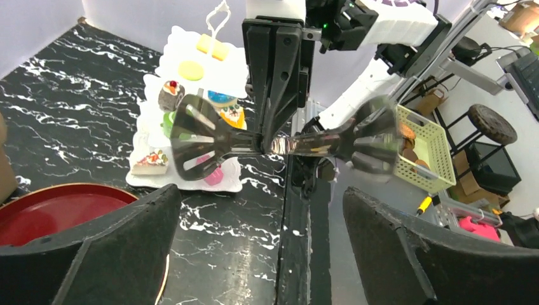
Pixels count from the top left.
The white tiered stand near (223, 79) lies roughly 357 millimetres from the fingertips.
